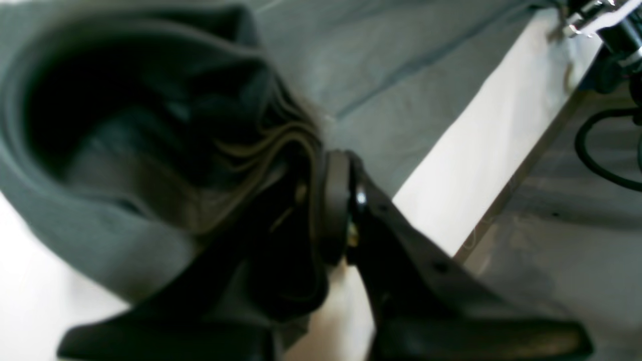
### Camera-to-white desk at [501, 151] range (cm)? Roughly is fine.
28

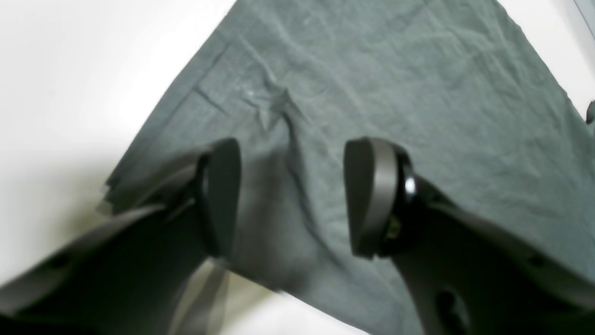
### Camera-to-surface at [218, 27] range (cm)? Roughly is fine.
18

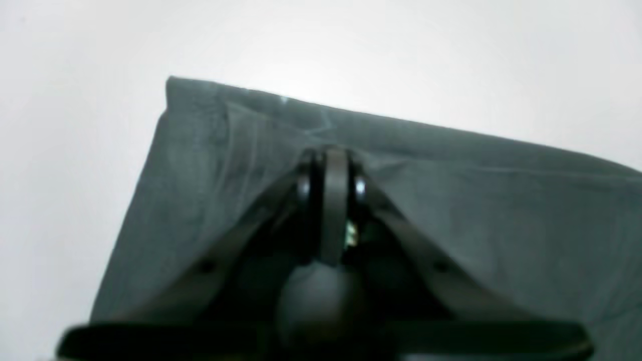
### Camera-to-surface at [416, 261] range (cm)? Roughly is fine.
7

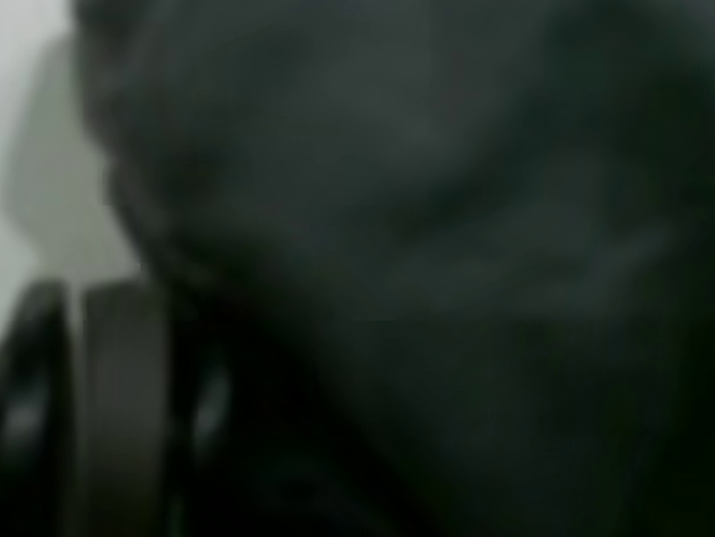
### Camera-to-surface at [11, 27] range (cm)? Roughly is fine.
12

